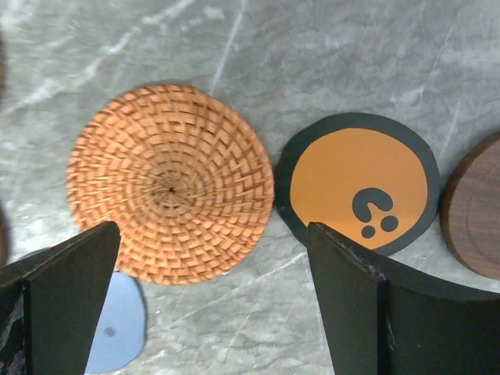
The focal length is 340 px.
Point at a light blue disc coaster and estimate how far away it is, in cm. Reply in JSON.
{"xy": [118, 341], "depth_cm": 20.7}
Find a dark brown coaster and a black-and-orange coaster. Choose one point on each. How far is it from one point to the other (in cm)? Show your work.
Dark brown coaster: pixel (495, 207), depth ~ 17.9 cm
Black-and-orange coaster: pixel (358, 173), depth ~ 17.8 cm
Gap in the image plane ~ 7.7 cm
Depth gap = 17.9 - 17.8 = 0.1 cm
Distance = sqrt(gap in the image plane**2 + depth gap**2) = sqrt(7.7**2 + 0.1**2) = 7.7 cm
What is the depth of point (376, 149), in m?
0.175
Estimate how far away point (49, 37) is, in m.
0.161
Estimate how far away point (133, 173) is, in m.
0.175
